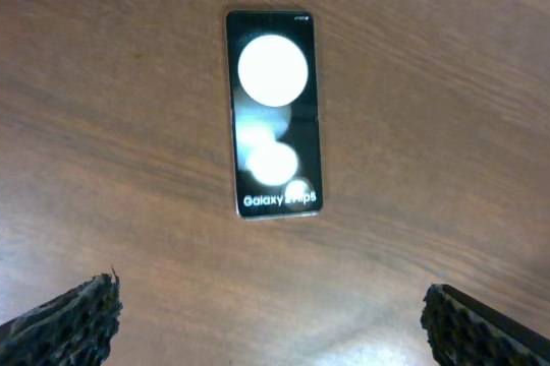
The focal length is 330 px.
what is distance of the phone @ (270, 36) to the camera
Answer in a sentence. Along the camera's viewing axis, the phone is 26.8 centimetres out.
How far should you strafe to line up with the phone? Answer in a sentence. Measured sideways from the fingers, the position of the phone is 0.7 centimetres left.
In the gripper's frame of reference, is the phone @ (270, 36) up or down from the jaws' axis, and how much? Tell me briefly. The gripper should go 6.2 centimetres up.
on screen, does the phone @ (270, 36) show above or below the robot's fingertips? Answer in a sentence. In the shot, the phone @ (270, 36) is above the robot's fingertips.
